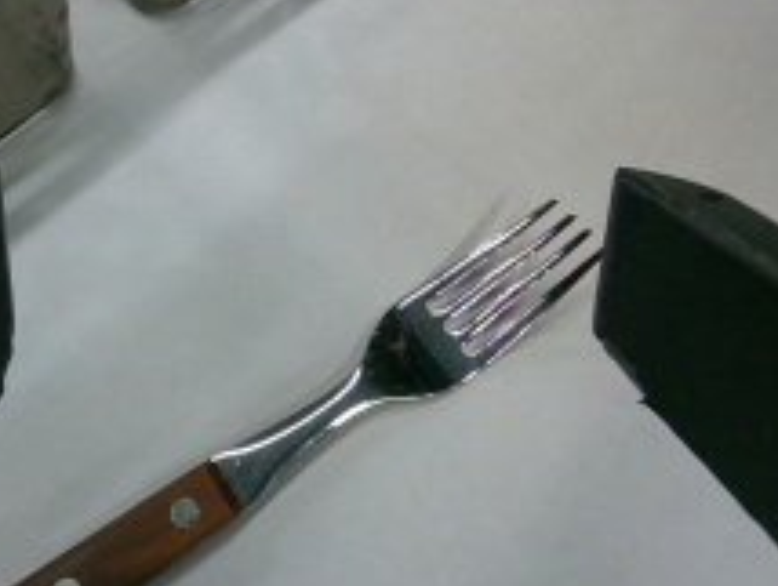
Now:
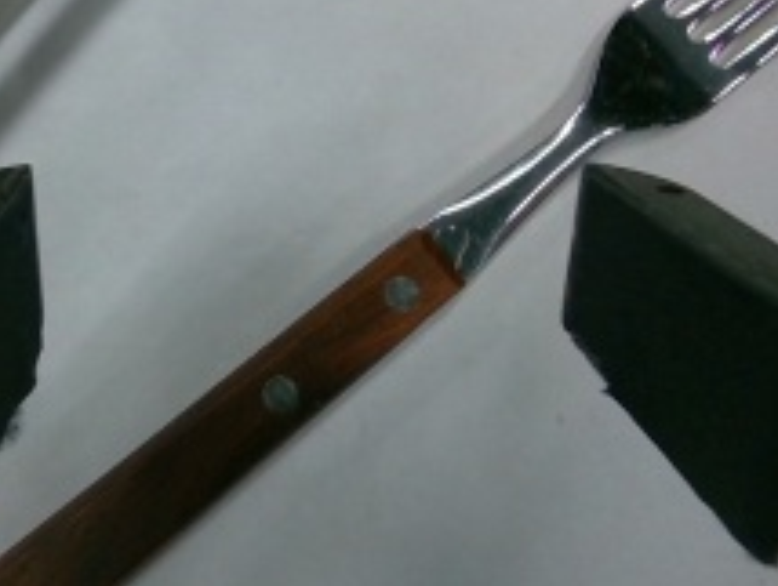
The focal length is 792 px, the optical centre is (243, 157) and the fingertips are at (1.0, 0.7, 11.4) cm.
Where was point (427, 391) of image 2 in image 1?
out of view
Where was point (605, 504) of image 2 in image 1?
out of view
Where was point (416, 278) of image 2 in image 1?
[199, 501]
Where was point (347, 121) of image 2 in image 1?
[168, 366]
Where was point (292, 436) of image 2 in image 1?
out of view
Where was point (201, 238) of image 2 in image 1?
[30, 451]
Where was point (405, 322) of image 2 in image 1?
[184, 539]
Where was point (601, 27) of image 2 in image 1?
[376, 315]
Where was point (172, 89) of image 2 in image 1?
[31, 325]
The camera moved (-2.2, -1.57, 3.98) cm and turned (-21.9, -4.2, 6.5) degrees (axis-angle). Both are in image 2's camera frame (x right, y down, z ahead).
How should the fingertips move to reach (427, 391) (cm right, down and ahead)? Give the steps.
In image 1: out of view, so can't triangulate
Estimated depth ≈ 14.1 cm
Right of the camera = (x - centre x) · depth / focal length = (427 - 243) · 14.1 / 792 = 3.3 cm
Down from the camera = (y - centre y) · depth / focal length = (391 - 157) · 14.1 / 792 = 4.2 cm
From the fingertips = (right, down, depth) - fingertips = (3.3, 4.2, 14.1) - (1.0, 0.7, 11.4) = (2.3, 3.5, 2.7) cm
Between the fingers? no
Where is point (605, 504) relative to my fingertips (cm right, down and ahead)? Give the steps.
In image 1: out of view, so can't triangulate
Estimated depth ≈ 13.8 cm
Right of the camera = (x - centre x) · depth / focal length = (605 - 243) · 13.8 / 792 = 6.3 cm
Down from the camera = (y - centre y) · depth / focal length = (504 - 157) · 13.8 / 792 = 6.0 cm
From the fingertips = (right, down, depth) - fingertips = (6.3, 6.0, 13.8) - (1.0, 0.7, 11.4) = (5.3, 5.3, 2.4) cm
Between the fingers? no
